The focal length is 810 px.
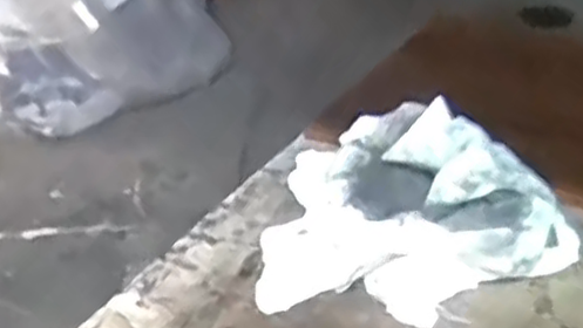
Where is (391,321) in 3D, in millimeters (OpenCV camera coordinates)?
(82, 130, 655)

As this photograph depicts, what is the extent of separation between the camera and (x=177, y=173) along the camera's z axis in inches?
96.75

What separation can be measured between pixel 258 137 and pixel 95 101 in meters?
0.494

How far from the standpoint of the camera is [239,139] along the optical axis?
2504 millimetres

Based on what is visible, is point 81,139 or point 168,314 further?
point 81,139

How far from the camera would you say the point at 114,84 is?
8.363 feet

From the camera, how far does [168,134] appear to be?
7.835 ft

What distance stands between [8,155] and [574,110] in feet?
6.345

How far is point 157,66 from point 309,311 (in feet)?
6.820

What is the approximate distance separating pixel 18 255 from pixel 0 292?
0.113m

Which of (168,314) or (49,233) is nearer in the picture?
(168,314)

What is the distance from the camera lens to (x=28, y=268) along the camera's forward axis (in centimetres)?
209.3

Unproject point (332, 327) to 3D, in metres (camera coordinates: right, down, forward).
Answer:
(0.034, 0.135, 0.662)

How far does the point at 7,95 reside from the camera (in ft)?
8.260

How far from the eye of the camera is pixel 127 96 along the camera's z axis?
2.578 metres

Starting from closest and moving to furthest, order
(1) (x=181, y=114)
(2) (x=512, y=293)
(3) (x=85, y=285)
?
(2) (x=512, y=293), (3) (x=85, y=285), (1) (x=181, y=114)

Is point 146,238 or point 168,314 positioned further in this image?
point 146,238

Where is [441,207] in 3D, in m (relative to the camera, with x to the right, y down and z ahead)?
(0.128, 0.037, 0.683)

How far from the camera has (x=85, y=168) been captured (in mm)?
2496

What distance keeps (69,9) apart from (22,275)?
76.5cm

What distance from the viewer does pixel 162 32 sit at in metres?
2.669

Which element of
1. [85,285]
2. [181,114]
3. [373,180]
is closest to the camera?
[373,180]

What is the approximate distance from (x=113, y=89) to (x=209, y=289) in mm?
1927
